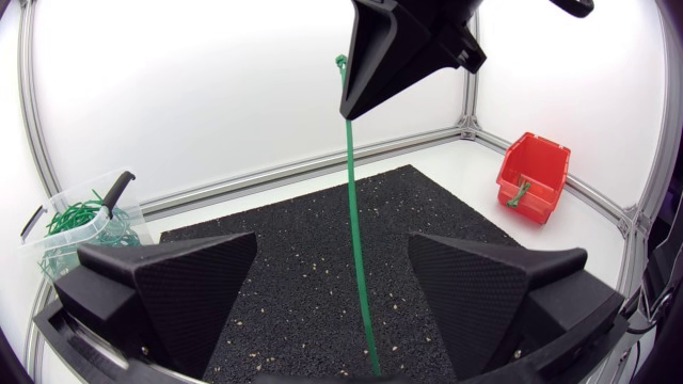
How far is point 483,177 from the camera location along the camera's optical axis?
0.537 meters

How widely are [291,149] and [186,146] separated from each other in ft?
0.861

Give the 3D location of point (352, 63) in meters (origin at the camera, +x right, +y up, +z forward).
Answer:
(0.013, 0.068, 0.137)

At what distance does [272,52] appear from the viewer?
18.83 inches

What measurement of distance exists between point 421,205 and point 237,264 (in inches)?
16.50

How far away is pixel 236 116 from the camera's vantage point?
51.0 cm

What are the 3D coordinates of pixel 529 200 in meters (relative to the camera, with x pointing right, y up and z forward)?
(0.374, -0.049, 0.342)

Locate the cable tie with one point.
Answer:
(355, 235)

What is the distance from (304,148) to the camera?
0.611m

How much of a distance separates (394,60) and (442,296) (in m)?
0.113

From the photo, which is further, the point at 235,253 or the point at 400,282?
the point at 400,282

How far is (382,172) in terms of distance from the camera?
57.0 centimetres

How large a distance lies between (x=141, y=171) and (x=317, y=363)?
0.555 meters

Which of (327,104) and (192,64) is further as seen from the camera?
(327,104)

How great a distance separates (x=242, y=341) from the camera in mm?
227

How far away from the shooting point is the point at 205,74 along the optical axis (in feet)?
1.443

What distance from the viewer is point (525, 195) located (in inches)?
13.74

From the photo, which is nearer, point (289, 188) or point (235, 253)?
point (235, 253)
